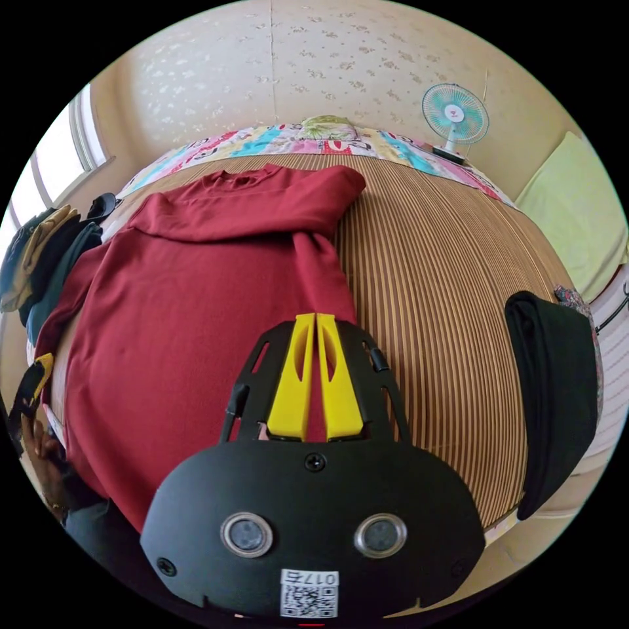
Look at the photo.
the spot at column 439, row 434 depth from viewpoint (cm):
16.4
farther one between the spot at column 362, row 158 and the spot at column 412, row 280:
spot at column 362, row 158
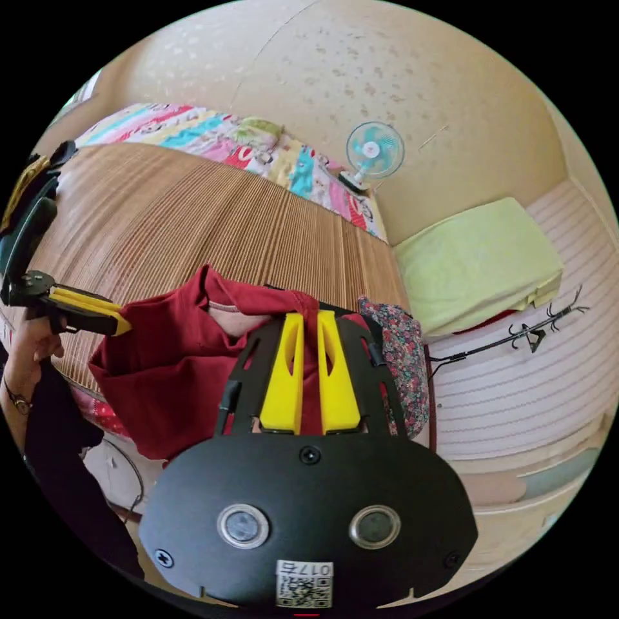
the spot at column 460, row 300 depth from viewpoint (cm):
154.0
farther one between the spot at column 427, row 313 and the spot at column 281, row 253:
spot at column 427, row 313
